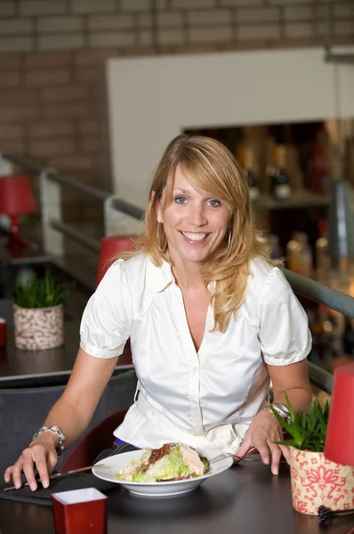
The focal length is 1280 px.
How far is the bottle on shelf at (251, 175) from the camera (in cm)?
719.1
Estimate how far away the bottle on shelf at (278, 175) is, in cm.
724.0
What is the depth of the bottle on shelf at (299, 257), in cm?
699.6
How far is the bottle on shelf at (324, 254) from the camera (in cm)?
720.5
